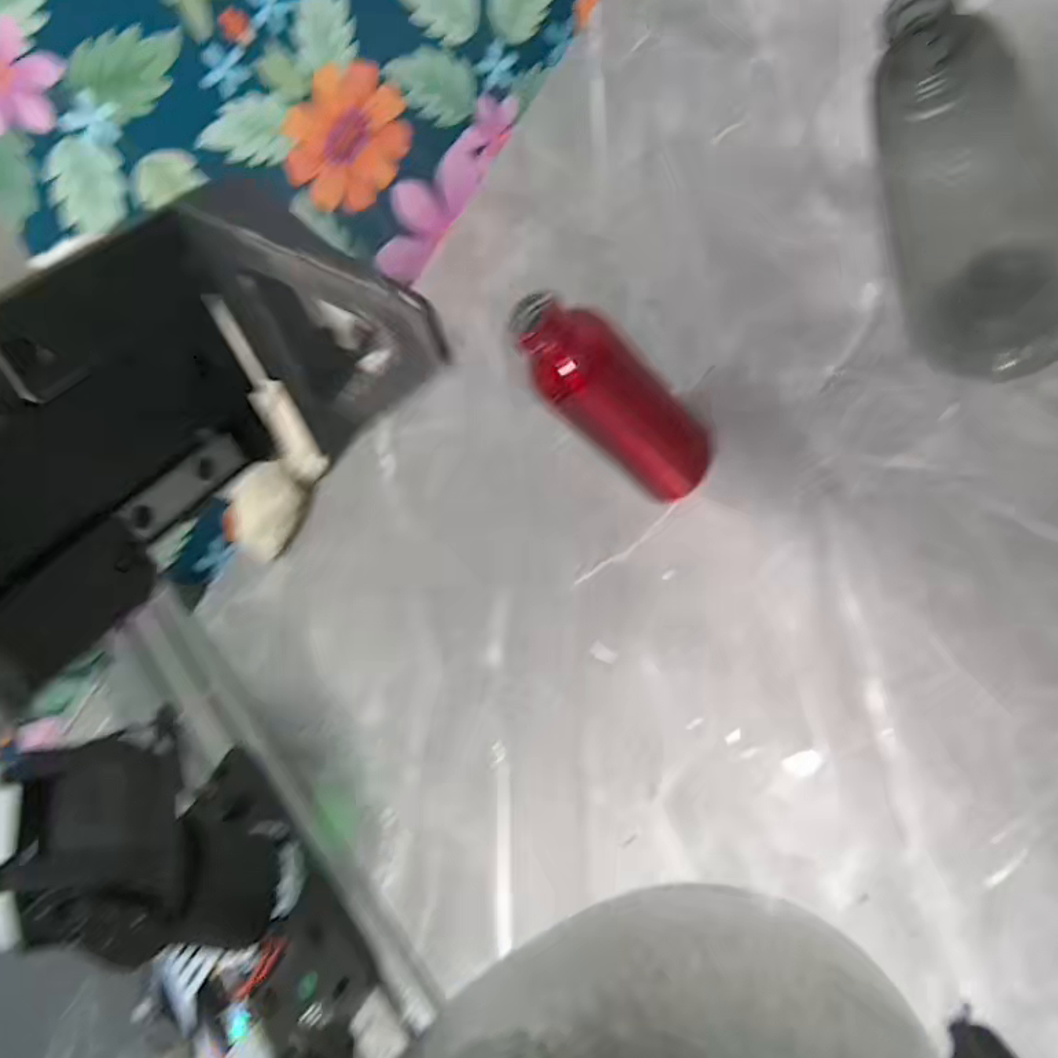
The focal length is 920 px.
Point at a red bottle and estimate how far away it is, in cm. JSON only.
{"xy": [588, 371], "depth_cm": 41.8}
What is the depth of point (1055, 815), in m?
0.34
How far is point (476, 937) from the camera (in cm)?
45.1
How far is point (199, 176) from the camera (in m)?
0.66
